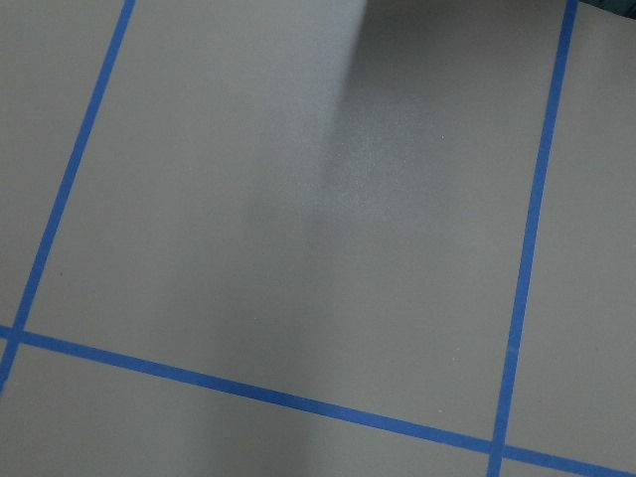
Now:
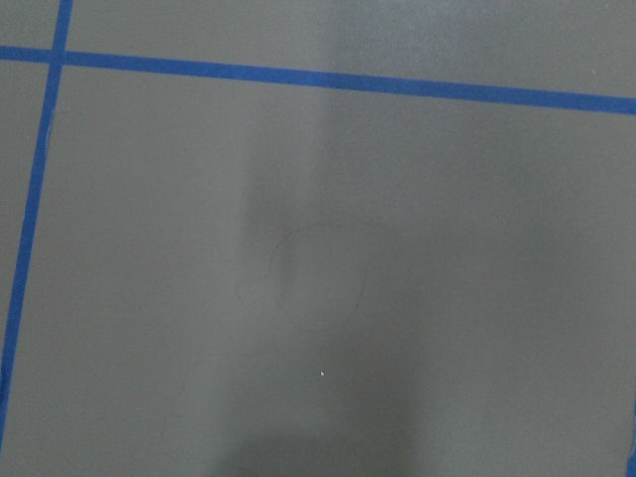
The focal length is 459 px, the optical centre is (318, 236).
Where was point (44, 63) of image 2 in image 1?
[4, 338]
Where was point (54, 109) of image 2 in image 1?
[5, 382]
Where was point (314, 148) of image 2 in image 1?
[224, 445]
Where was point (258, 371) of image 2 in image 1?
out of view
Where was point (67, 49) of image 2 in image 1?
[25, 329]
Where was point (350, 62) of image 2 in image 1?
[261, 376]
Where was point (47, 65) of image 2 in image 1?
[5, 340]
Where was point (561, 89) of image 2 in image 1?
[418, 420]
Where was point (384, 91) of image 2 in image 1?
[284, 404]
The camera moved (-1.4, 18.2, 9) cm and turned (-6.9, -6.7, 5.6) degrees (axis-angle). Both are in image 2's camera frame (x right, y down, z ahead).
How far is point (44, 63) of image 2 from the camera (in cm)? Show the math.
Same point in image 1: (4, 338)
Lens distortion: small
With the camera's turn undone = (4, 338) rotated by (6.9, 6.7, -5.6) degrees = (90, 301)
Disparity in y = 301 − 63 = 238 px
Pixels from centre = 301 − 236 = 65 px
Depth = (focal length × move down − pixels from centre × move ahead) / disparity = (459 × 18.2 − 65 × 9) / 238 = (8353.8 − 585) / 238 = 7768.8 / 238 = 32.6 cm
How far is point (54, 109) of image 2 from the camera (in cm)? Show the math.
Same point in image 1: (5, 382)
Lens distortion: small
With the camera's turn undone = (5, 382) rotated by (6.9, 6.7, -5.6) degrees = (98, 340)
Disparity in y = 340 − 109 = 231 px
Pixels from centre = 340 − 236 = 104 px
Depth = (focal length × move down − pixels from centre × move ahead) / disparity = (459 × 18.2 − 104 × 9) / 231 = (8353.8 − 936) / 231 = 7417.8 / 231 = 32.1 cm
